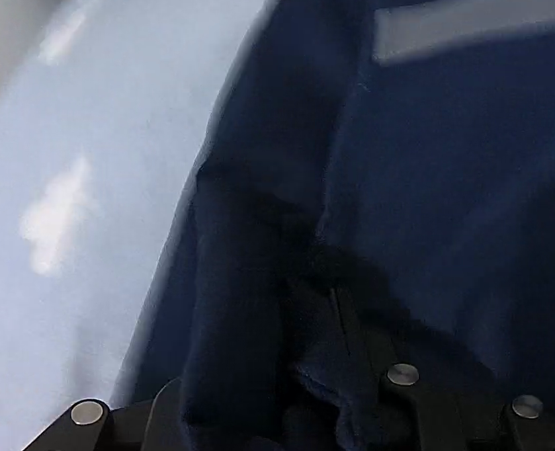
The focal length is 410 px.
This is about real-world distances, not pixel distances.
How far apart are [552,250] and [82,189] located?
29.1 centimetres

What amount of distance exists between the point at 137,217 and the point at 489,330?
0.193m

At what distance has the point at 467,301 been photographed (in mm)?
115

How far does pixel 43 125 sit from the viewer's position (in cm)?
39.1

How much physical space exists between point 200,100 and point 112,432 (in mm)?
217

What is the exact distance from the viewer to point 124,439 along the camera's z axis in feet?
0.232

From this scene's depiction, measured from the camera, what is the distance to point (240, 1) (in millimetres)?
290

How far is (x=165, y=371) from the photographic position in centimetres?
15.4

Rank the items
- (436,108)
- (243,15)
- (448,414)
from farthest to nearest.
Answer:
(243,15), (436,108), (448,414)

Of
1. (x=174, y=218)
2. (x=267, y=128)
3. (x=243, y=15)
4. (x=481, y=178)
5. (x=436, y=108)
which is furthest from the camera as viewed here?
(x=243, y=15)

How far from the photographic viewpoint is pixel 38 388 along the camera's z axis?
0.216 metres

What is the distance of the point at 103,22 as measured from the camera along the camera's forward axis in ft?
1.497

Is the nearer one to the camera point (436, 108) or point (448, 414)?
point (448, 414)

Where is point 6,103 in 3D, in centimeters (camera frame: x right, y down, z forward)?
(-45.3, -19.1, 54.5)

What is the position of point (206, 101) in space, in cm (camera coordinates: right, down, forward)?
(-4.6, -7.8, 24.6)

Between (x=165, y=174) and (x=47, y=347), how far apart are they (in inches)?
5.43

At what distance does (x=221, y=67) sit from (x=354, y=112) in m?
0.128

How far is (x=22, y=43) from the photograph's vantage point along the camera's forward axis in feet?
2.217

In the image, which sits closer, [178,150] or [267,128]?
[267,128]

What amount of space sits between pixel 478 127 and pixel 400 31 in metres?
0.071

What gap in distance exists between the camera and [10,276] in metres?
0.289

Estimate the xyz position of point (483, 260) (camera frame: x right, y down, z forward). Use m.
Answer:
(0.065, 0.012, 0.117)

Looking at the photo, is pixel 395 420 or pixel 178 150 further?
pixel 178 150
